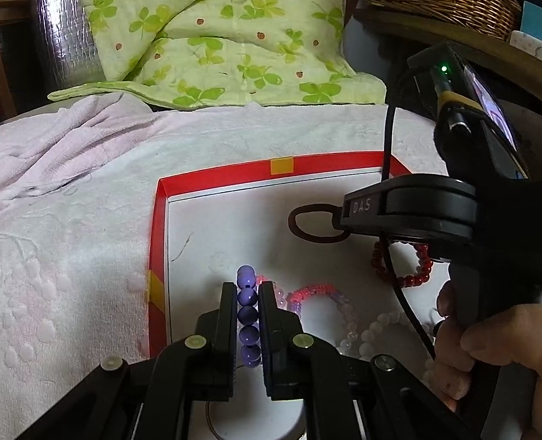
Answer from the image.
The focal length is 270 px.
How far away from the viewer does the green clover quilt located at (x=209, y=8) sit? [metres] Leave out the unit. 0.541
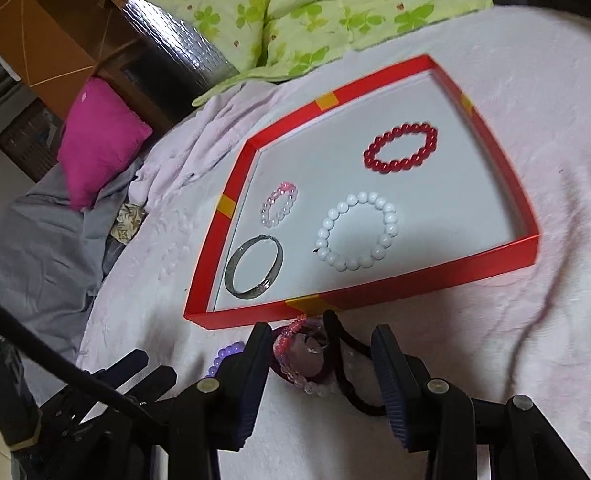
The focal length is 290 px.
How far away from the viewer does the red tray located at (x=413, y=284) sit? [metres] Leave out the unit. 0.151
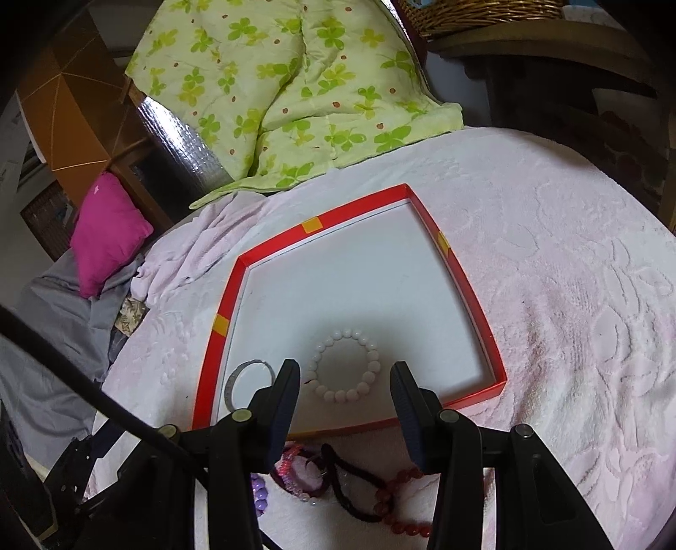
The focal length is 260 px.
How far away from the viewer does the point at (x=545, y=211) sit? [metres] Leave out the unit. 0.225
